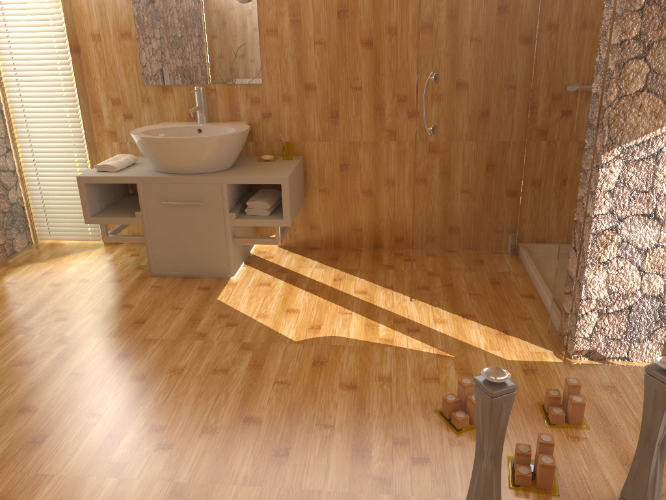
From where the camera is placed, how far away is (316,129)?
3.32 metres

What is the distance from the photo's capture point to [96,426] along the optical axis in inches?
78.9

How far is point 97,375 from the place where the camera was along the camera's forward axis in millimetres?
2304

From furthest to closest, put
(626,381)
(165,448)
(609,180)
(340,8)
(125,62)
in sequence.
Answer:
(125,62) → (340,8) → (626,381) → (609,180) → (165,448)

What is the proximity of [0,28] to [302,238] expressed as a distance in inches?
83.5

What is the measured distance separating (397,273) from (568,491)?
5.37ft

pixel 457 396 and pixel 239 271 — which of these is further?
pixel 239 271

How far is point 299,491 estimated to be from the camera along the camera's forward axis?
5.59 ft

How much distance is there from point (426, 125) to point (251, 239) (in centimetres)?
114

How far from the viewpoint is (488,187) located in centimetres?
303

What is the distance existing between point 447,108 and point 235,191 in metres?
1.23

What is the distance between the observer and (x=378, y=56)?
10.3ft

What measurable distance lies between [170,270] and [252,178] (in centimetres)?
72

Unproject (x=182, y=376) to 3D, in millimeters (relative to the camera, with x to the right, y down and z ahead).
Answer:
(-595, 500, 2281)

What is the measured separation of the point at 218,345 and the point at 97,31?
6.52 feet

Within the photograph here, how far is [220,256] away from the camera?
10.3 feet

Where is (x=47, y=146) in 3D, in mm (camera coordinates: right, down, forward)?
(-1750, -635, 3531)

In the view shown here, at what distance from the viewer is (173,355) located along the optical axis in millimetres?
2429

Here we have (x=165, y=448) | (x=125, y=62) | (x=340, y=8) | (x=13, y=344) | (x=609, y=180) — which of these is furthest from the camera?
(x=125, y=62)

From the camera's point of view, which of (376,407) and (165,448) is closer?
(165,448)

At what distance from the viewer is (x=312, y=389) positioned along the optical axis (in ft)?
7.15

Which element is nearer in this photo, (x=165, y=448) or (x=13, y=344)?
(x=165, y=448)

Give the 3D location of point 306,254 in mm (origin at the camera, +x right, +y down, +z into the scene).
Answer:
(-159, 26, 3480)
